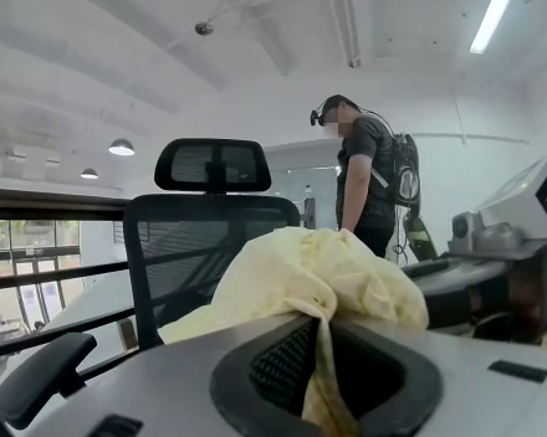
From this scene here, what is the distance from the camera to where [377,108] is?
7.205ft

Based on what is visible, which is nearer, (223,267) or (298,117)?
(223,267)

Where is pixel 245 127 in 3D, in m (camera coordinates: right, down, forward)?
(-0.556, -1.668, 3.299)

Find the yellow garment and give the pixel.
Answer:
(320,272)

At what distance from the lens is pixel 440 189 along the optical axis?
6.121ft

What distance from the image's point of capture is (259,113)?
123.77 inches

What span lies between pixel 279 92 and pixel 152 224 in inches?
129.89

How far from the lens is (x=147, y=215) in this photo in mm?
532

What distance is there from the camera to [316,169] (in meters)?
4.045

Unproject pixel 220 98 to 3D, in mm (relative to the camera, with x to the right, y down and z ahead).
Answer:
(-1186, -2472, 3568)

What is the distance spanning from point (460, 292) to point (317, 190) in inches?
161.52

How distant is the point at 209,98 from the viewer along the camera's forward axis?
3719mm

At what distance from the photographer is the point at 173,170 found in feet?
1.861

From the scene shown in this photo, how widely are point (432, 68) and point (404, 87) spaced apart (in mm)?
619

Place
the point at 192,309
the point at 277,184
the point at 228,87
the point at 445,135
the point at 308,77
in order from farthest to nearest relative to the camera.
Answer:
the point at 277,184, the point at 228,87, the point at 308,77, the point at 445,135, the point at 192,309

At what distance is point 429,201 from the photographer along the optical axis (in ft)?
6.409

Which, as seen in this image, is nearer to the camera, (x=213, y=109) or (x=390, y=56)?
(x=390, y=56)

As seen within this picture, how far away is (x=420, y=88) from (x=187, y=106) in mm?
4764
